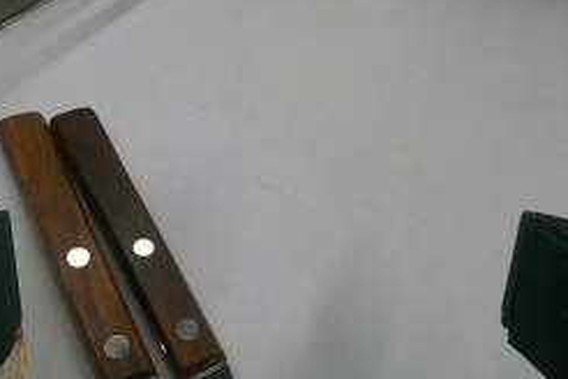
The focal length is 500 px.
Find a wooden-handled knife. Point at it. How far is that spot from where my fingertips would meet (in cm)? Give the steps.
Where the fingertips would meet: at (257, 227), depth ≈ 11.4 cm
Wooden-handled knife: at (183, 329), depth ≈ 12.7 cm
Forward = object depth - fingertip depth = 12.7 - 11.4 = 1.3 cm
Right of the fingertips ≈ -1.8 cm
Down from the fingertips ≈ 2.7 cm
Distance = √(forward² + right² + down²) = √(1.3² + (-1.8)² + 2.7²) = 3.5 cm
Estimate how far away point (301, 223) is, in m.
0.165
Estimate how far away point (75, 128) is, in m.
0.165
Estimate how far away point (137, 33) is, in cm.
22.0
